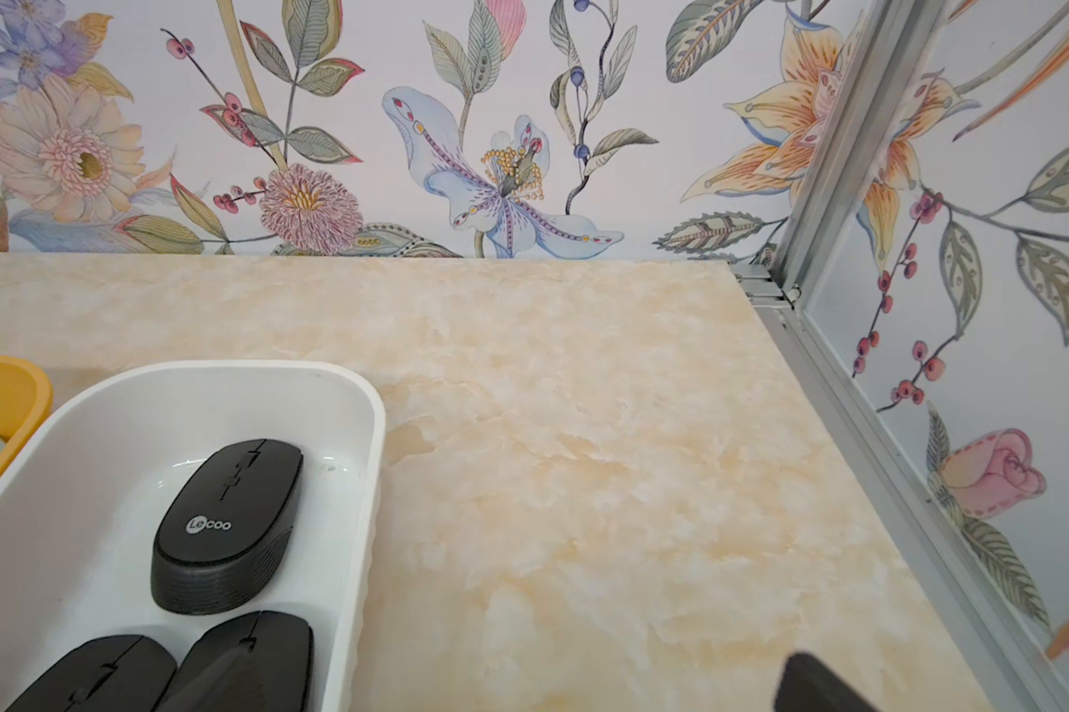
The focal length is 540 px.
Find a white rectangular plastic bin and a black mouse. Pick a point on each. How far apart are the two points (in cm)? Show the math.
White rectangular plastic bin: at (39, 576), depth ≈ 25.6 cm
Black mouse: at (223, 535), depth ≈ 26.1 cm
Difference across the image ≈ 8.6 cm
Depth difference = 26.1 − 25.6 = 0.5 cm
Straight-line distance = √(difference across the image² + depth difference²) = √(8.6² + 0.5²) = 8.6 cm
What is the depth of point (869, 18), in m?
0.416
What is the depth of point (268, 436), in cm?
32.3
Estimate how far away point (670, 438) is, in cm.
36.3
